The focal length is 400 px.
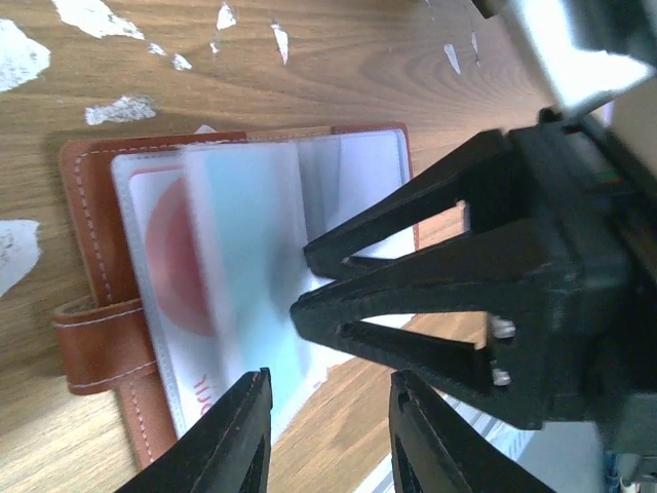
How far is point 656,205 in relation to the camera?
3.63 inches

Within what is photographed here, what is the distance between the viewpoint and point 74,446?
0.11 meters

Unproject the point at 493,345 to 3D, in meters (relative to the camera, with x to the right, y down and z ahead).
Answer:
(0.045, 0.026, 0.110)

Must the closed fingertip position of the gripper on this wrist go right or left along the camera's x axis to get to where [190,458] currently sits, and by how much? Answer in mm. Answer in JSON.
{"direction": "left", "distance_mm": 21}

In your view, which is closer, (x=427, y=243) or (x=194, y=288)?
(x=194, y=288)

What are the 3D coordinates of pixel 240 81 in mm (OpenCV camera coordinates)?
(-31, -60, 142)

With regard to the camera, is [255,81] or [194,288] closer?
[194,288]

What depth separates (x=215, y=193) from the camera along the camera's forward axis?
11.1 cm

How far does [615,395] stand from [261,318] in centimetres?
9.8

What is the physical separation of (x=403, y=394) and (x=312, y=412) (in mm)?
104

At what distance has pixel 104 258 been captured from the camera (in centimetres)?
10.9

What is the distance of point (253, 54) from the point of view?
0.14 meters

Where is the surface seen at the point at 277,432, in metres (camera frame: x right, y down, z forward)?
(-0.019, 0.069, 0.152)

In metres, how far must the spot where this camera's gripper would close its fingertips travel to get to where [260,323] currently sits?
0.05

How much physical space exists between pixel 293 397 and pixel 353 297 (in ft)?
0.21

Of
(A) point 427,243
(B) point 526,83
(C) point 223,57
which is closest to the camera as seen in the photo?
(C) point 223,57

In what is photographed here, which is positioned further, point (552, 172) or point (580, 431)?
point (580, 431)

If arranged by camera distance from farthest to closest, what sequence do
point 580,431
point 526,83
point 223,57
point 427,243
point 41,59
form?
point 580,431, point 526,83, point 427,243, point 223,57, point 41,59

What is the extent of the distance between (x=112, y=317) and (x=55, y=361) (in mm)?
20

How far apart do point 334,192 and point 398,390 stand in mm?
96

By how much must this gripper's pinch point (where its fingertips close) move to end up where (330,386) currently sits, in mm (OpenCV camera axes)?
(1, 28, 89)

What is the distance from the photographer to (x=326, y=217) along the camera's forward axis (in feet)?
0.54

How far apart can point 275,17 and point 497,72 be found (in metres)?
0.21

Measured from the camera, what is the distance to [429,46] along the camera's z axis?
0.741ft

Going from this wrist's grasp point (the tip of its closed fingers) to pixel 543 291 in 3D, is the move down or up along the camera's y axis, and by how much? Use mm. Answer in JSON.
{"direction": "up", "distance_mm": 26}

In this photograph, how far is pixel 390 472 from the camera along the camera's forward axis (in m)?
0.22

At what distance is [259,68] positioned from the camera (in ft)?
0.48
